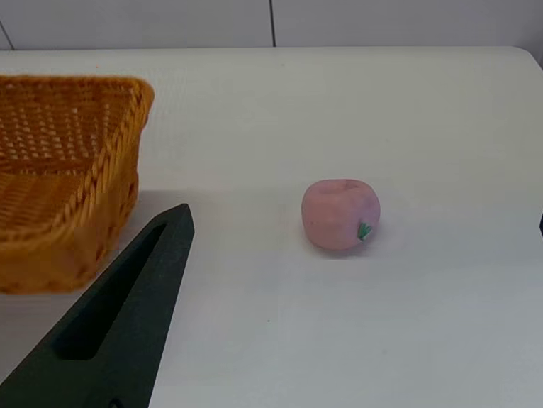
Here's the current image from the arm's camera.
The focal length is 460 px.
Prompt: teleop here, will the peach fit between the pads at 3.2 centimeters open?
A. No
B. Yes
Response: A

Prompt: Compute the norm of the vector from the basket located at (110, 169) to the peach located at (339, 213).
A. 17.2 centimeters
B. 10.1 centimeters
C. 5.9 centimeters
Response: A

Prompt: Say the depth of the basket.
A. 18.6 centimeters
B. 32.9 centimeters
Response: B

